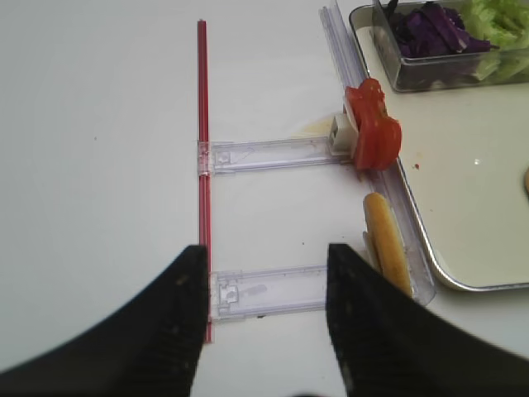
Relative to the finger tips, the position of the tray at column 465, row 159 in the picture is higher.
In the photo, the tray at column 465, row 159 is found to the right of the gripper.
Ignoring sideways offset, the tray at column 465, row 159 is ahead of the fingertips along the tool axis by 279 millimetres.
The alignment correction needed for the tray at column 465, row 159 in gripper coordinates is 200 millimetres right and 59 millimetres down.
